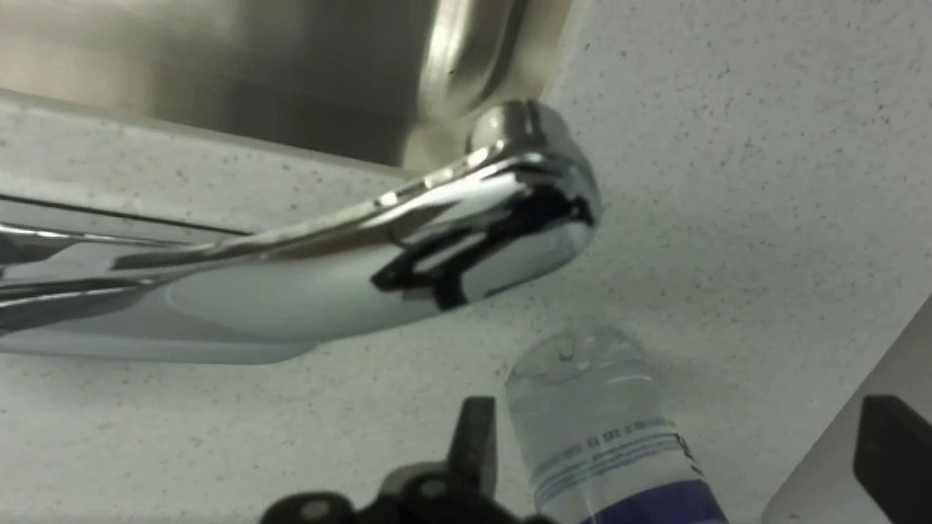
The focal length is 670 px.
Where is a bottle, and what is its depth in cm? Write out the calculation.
Position in the image: (585, 404)
Edges: (535, 507), (681, 436)
Apparent span = sqrt((681 - 535)^2 + (507 - 436)^2) = 162 px
Real span: about 7.5 cm
Depth = focal length * real span / apparent span = 670 * 7.5 / 162 = 31.0 cm
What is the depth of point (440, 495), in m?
0.11
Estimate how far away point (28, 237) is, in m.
0.23
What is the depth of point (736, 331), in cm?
36.1
